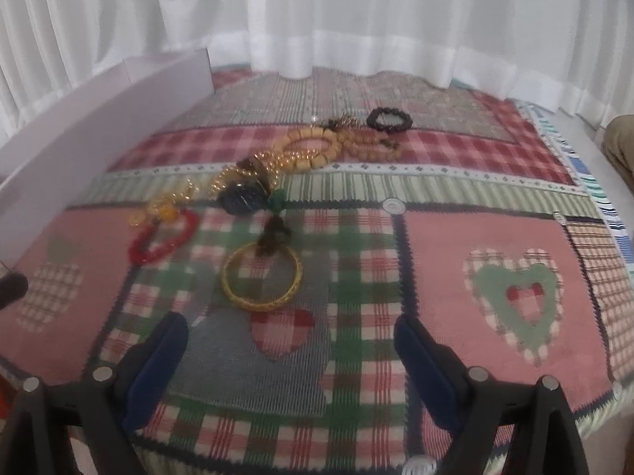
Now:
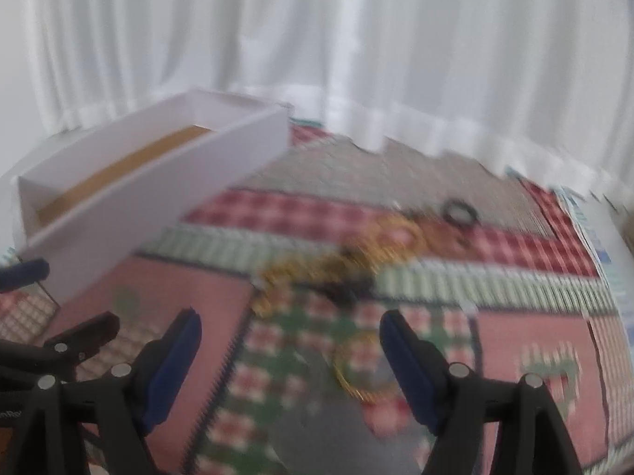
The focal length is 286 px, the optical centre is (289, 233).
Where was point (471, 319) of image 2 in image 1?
[396, 218]
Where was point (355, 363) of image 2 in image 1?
[245, 271]
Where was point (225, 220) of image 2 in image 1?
[143, 162]
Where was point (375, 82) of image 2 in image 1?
[288, 11]
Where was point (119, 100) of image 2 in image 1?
[67, 86]
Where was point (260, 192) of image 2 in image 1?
[179, 132]
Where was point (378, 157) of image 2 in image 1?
[304, 83]
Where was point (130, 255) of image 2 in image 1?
[64, 211]
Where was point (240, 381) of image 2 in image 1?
[134, 300]
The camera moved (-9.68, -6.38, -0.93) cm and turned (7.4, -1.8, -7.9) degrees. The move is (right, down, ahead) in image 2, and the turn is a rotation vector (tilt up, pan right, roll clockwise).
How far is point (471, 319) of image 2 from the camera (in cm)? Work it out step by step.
In image 1: (396, 218)
Lens distortion: too large to triangulate
Estimated depth ≈ 26.5 cm
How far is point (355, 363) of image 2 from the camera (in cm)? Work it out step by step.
In image 1: (245, 271)
Lens distortion: too large to triangulate
Estimated depth ≈ 24.3 cm
